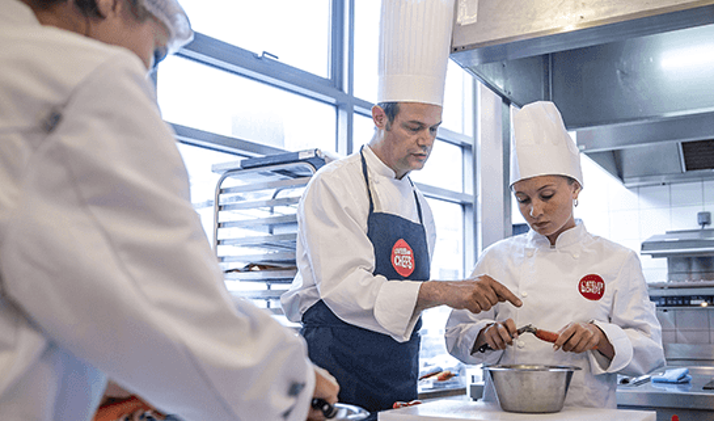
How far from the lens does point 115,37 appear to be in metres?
0.86

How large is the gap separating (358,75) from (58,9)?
425 cm

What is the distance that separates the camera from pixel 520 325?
217 cm

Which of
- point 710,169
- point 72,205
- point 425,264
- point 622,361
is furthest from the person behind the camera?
point 710,169

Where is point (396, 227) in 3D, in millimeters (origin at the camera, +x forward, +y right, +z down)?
(2208, 125, 54)

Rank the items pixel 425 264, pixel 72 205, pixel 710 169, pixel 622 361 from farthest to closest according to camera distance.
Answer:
pixel 710 169 → pixel 425 264 → pixel 622 361 → pixel 72 205

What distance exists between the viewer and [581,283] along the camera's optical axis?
2141mm

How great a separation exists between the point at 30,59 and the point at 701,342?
387 centimetres

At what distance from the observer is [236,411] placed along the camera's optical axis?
735 mm

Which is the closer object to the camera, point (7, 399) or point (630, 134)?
point (7, 399)

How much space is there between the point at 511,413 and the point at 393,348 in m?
0.49

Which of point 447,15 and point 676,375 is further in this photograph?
point 676,375

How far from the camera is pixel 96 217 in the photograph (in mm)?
672

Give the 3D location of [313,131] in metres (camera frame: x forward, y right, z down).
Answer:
(4.67, -0.28, -0.52)

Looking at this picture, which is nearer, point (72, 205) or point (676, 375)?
point (72, 205)

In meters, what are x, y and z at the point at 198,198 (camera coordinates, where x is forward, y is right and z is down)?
(3.88, -0.85, -0.06)

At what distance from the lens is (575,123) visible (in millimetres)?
2895

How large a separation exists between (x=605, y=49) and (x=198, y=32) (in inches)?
84.2

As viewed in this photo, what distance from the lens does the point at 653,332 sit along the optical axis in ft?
6.65

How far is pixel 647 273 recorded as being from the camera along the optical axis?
420 cm

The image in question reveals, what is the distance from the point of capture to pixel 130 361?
684mm

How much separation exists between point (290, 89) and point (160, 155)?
12.5 ft

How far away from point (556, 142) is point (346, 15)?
2.92 meters
